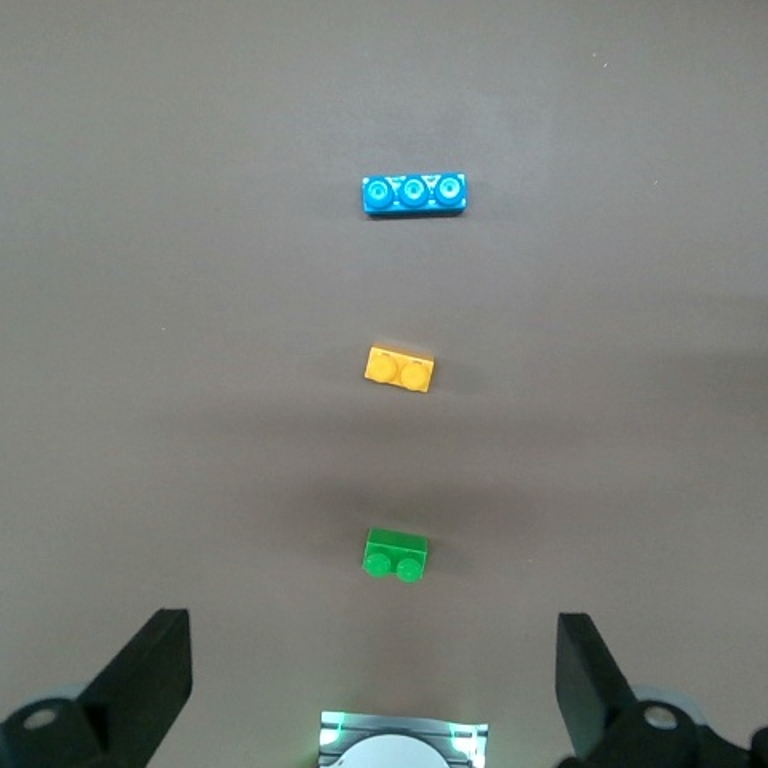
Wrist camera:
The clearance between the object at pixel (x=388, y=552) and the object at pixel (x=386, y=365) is 0.162 meters.
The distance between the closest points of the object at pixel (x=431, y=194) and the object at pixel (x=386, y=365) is 0.122 meters.
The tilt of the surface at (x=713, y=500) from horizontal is 0 deg.
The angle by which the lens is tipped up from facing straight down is 12 deg.
